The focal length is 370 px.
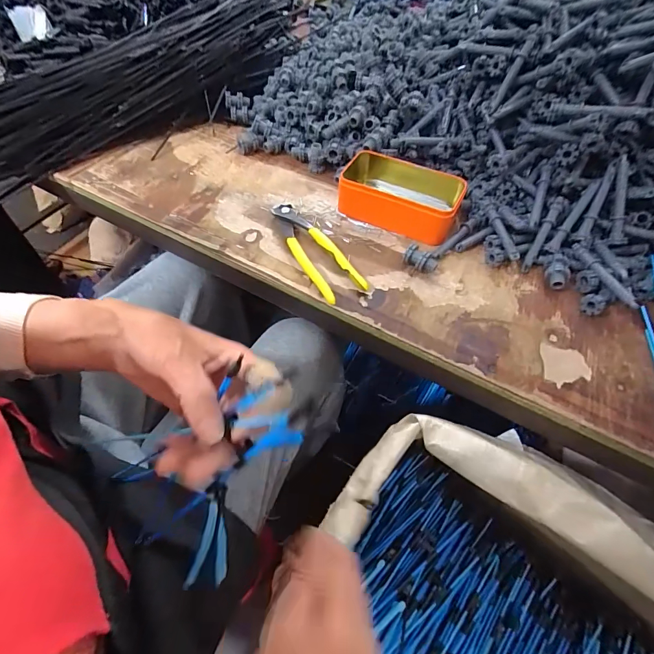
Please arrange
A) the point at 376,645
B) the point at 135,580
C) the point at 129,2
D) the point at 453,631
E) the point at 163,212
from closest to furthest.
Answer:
1. the point at 376,645
2. the point at 135,580
3. the point at 453,631
4. the point at 163,212
5. the point at 129,2

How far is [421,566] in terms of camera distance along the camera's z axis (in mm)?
393

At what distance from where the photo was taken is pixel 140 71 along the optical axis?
21.93 inches

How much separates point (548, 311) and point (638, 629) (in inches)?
13.92

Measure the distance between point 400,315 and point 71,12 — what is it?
33.97 inches

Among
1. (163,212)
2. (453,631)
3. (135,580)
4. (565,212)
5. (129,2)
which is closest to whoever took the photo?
(135,580)

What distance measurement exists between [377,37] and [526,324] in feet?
1.572

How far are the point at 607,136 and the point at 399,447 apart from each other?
403 mm

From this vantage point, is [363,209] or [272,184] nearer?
[363,209]

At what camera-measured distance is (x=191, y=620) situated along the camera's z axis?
346 millimetres

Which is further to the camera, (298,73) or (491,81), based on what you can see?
(298,73)

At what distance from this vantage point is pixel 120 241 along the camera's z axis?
134.4 centimetres

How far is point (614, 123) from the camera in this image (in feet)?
1.288

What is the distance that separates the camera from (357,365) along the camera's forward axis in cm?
102.7

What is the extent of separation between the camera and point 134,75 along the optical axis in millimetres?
556

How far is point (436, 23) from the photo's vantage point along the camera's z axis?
542mm

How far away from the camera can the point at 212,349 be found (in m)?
0.255

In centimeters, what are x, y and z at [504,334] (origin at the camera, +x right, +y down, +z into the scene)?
(18.1, 0.8, 37.6)

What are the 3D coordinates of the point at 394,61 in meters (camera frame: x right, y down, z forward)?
(0.097, -0.378, 0.530)

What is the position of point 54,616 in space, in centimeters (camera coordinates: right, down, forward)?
(-12.5, 13.3, 16.7)

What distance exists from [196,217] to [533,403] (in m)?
0.432

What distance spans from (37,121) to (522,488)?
2.463ft

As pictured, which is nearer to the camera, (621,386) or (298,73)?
(621,386)
